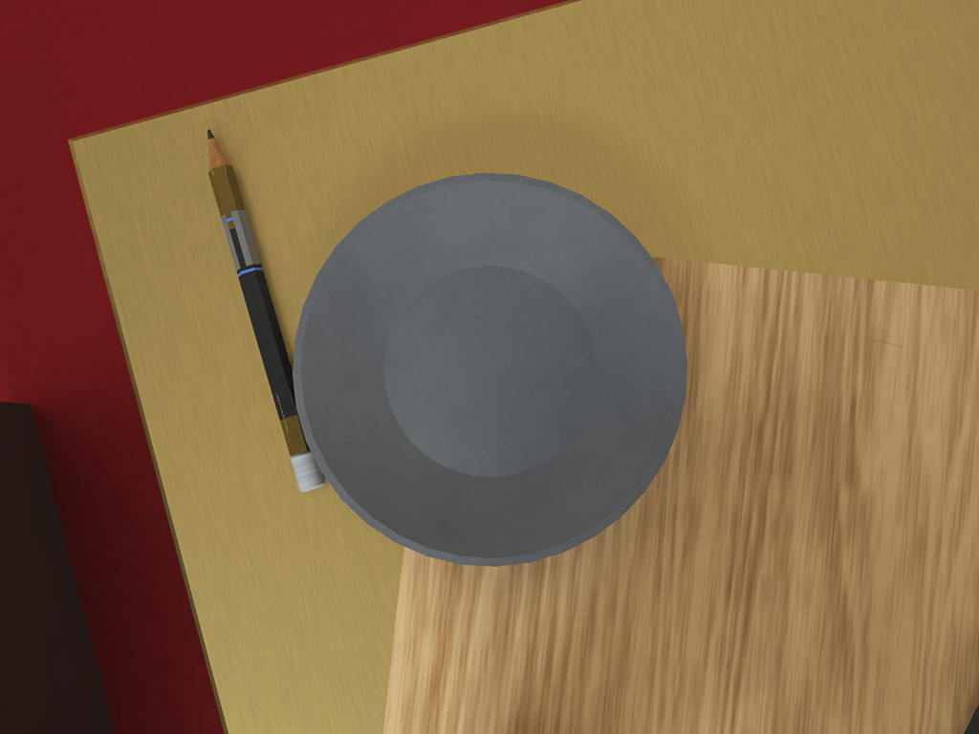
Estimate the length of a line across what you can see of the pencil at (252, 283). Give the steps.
Actual size ≈ 14.4 cm
Edges: (208, 129), (313, 489)
Size in the image = √((313 - 208)² + (489 - 129)²) = 375 px
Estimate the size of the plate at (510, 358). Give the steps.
Actual size ≈ 14.4 cm
Edges: (314, 457), (665, 281)
Size in the image = √((665 - 314)² + (457 - 281)²) = 393 px
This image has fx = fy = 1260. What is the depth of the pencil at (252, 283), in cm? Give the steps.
Distance = focal length · actual size / size in the image = 1260 · 14.4 / 375 = 48.4 cm
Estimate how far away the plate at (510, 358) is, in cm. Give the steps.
Distance = focal length · actual size / size in the image = 1260 · 14.4 / 393 = 46.2 cm
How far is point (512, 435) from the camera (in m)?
0.48
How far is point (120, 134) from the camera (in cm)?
49.2
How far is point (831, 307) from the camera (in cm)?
48.6
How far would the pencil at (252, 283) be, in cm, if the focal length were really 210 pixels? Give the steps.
Distance = focal length · actual size / size in the image = 210 · 14.4 / 375 = 8.1 cm
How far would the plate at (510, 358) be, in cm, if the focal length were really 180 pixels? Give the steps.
Distance = focal length · actual size / size in the image = 180 · 14.4 / 393 = 6.6 cm
